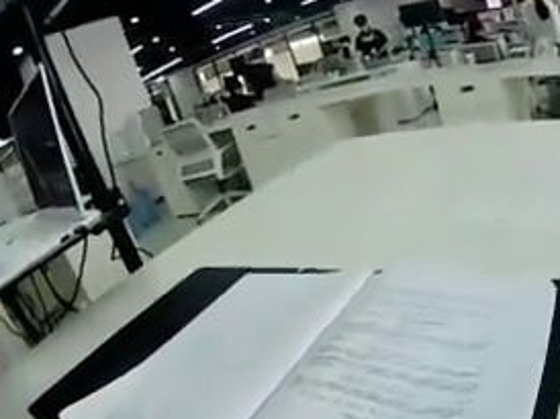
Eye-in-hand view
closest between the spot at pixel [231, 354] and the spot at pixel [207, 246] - The spot at pixel [231, 354].
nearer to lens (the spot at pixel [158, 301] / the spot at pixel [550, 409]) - The spot at pixel [550, 409].
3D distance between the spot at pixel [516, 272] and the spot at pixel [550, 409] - 6.8 inches.
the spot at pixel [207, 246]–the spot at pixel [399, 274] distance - 15.4 inches.
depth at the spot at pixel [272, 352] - 13.9 inches.
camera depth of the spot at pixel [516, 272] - 14.2 inches.
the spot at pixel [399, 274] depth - 15.9 inches.
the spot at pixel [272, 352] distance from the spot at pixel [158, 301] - 10.2 inches.
